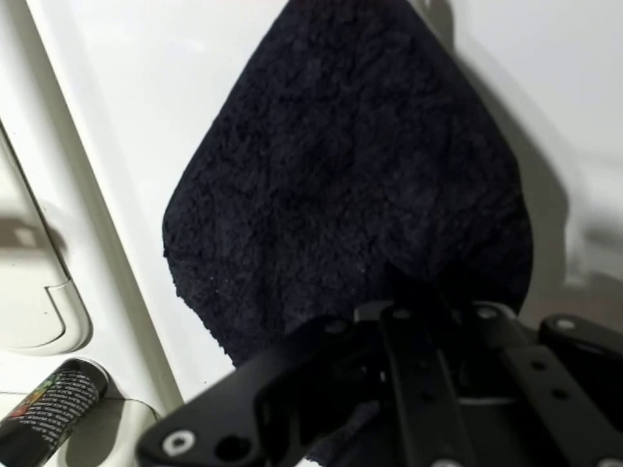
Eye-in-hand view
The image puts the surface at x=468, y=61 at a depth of 21.6 cm.
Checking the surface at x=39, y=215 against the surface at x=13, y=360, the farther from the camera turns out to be the surface at x=13, y=360.
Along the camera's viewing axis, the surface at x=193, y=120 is 25.9 cm out.
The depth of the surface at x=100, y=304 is 33.8 cm.
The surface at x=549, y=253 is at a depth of 25.2 cm.
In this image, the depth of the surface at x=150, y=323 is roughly 34.6 cm.
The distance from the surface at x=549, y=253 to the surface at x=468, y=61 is 11.2 cm.
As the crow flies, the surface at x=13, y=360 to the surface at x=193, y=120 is 26.9 cm.
